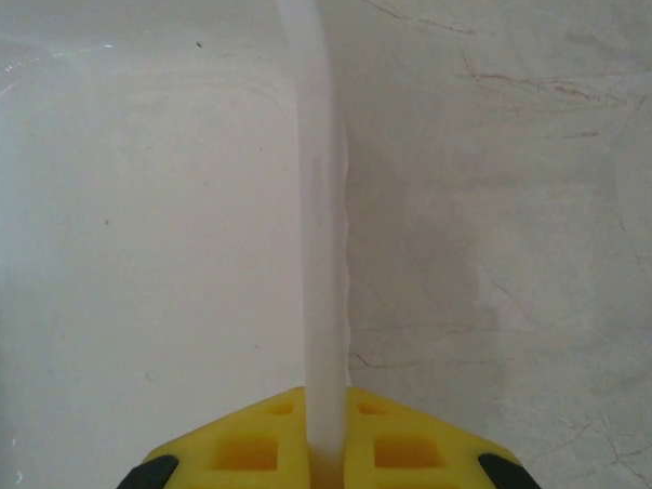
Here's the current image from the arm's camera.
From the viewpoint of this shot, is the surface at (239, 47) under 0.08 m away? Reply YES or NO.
NO.
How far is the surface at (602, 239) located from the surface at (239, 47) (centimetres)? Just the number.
14
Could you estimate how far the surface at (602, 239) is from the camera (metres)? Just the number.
0.14
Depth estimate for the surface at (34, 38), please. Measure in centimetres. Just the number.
16
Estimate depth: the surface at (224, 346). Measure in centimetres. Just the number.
16
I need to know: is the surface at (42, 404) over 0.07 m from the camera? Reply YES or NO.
YES.
